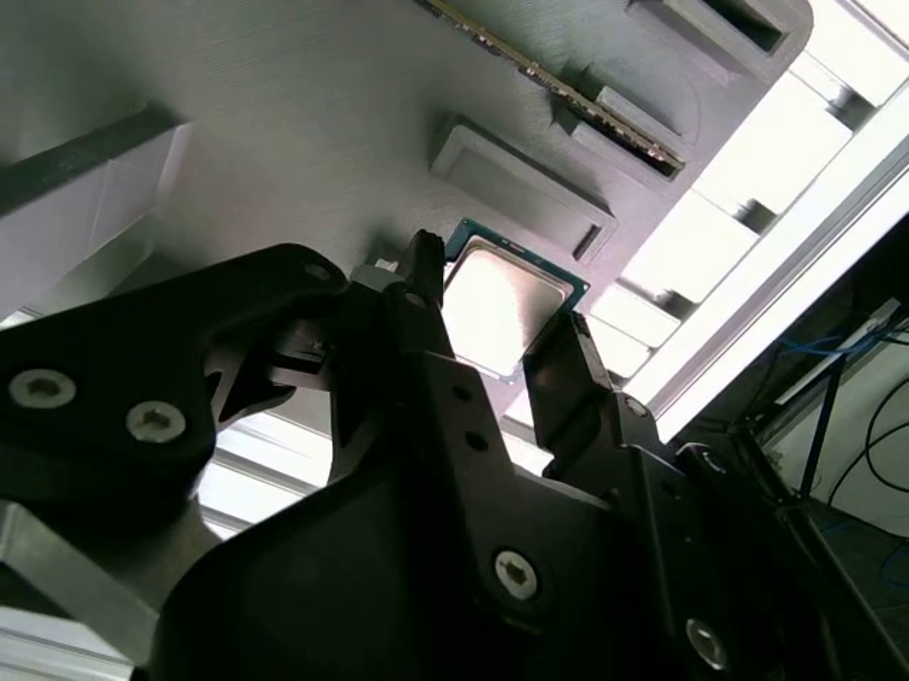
**Give me a length estimate for the grey holder block @ (x=475, y=162).**
57 millimeters

**What width must the gripper clear to close on the grey holder block @ (x=475, y=162)?**
17 millimeters

**I'd like the distance from the camera to the grey holder block @ (x=475, y=162).**
161 millimeters

